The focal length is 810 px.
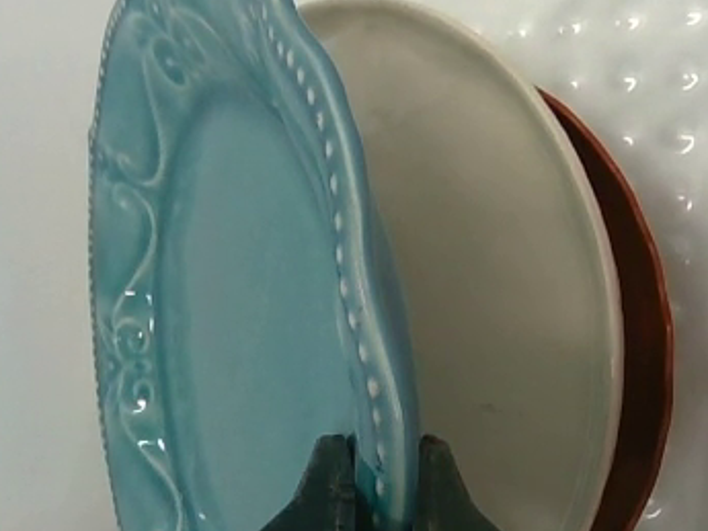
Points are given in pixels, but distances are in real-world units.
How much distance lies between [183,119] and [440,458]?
0.126 m

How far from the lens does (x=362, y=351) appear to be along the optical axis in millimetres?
114

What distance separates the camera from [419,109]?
8.26 inches

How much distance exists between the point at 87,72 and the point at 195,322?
0.124 metres

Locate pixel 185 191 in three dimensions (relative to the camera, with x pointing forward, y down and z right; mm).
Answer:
(228, -20, -46)

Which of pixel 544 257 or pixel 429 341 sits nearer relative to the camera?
pixel 544 257

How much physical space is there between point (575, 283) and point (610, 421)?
1.23 inches

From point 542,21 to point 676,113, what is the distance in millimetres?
53

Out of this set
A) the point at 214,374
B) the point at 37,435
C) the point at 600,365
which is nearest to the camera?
the point at 600,365

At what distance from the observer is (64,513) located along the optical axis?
0.289 m

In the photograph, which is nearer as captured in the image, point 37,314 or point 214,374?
point 214,374

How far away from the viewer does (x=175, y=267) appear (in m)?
0.242

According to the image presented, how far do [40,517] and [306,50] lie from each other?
22.0 centimetres

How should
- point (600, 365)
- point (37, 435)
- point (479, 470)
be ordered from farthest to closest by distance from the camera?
point (37, 435)
point (479, 470)
point (600, 365)

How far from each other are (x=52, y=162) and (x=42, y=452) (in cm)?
10.3

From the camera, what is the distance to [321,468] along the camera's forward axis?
12.2 cm

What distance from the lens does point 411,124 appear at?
211 millimetres

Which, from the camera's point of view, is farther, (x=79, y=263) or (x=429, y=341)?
(x=79, y=263)

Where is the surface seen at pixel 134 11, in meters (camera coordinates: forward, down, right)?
(0.206, -0.061, -0.053)

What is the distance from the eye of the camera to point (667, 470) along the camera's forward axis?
0.750 feet

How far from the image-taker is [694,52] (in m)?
0.234

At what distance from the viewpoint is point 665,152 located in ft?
0.775

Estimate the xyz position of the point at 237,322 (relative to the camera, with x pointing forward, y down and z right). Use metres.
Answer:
(0.212, 0.015, -0.030)
